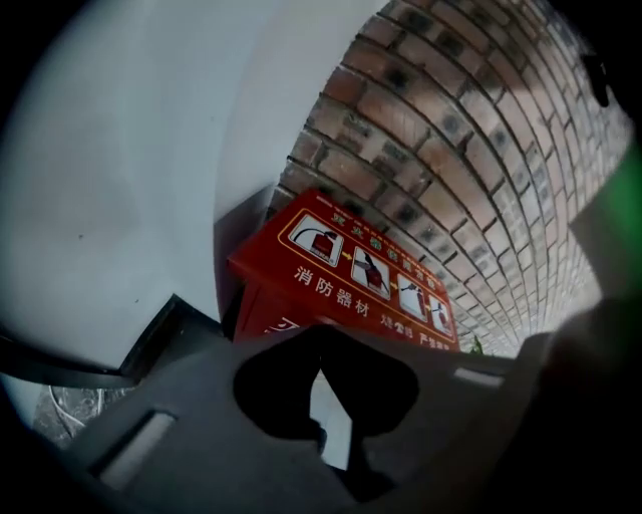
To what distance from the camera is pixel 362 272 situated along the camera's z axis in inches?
7.10

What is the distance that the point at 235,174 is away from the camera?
14.1cm

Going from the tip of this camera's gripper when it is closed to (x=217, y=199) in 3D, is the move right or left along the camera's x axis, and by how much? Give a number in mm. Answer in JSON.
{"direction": "left", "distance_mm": 113}

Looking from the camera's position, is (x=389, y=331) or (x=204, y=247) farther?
(x=204, y=247)

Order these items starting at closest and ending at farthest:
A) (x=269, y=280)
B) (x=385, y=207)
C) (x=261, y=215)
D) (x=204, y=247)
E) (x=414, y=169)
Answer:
(x=269, y=280) < (x=204, y=247) < (x=414, y=169) < (x=385, y=207) < (x=261, y=215)

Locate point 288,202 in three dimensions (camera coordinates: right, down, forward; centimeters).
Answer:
(-6.7, -10.8, 30.9)

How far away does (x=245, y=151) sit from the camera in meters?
0.132

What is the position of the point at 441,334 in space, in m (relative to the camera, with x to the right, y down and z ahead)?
(0.190, 0.127, 0.181)

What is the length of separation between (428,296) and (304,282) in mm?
224

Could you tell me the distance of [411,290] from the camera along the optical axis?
0.207 metres

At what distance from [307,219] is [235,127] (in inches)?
5.06

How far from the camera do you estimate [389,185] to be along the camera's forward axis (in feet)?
0.805

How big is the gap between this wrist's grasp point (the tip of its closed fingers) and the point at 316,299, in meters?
0.026

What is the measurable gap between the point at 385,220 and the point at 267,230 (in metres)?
0.237

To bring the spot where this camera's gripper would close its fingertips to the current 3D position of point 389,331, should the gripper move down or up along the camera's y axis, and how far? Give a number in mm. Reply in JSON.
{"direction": "down", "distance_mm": 33}

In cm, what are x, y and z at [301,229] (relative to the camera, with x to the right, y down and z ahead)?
(-2.2, -2.8, 17.7)

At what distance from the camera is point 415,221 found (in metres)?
0.275

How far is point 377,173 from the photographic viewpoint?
0.238m

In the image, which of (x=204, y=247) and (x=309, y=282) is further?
(x=204, y=247)

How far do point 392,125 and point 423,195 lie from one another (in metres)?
0.134

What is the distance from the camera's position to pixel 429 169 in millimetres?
208

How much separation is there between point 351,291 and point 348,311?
2.4 centimetres

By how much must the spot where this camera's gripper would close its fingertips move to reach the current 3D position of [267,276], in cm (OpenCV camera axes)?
(-5.2, -3.4, 1.3)

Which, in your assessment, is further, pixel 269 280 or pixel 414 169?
pixel 414 169

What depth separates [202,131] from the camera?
0.274ft

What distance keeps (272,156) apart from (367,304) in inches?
9.36

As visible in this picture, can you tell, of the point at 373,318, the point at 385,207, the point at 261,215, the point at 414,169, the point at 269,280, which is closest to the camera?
the point at 269,280
